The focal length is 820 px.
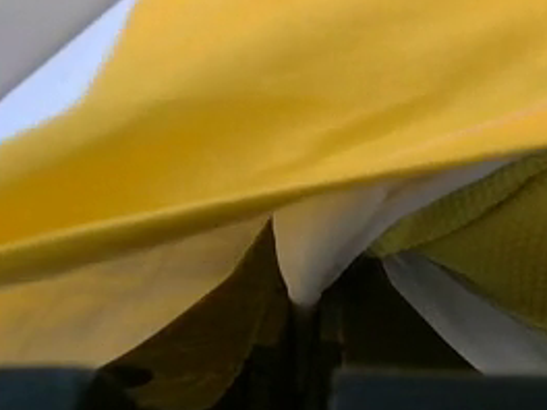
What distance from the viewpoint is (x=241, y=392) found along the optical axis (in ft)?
0.23

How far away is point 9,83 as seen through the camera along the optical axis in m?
0.74

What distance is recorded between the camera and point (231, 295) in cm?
10.2

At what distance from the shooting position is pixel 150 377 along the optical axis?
0.250 ft

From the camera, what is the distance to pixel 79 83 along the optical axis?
2.191ft

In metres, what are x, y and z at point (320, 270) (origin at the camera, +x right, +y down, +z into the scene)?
(0.006, 0.009, 0.110)

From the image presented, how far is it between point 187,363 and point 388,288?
32 mm

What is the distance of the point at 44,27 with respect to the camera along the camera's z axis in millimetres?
723

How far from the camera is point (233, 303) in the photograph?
0.326 ft

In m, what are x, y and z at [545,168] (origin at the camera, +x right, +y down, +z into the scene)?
(0.039, -0.005, 0.114)

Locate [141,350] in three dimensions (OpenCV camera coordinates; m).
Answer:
(-0.013, 0.015, 0.086)

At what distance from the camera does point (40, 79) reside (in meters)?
0.72

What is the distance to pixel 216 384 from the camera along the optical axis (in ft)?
0.24
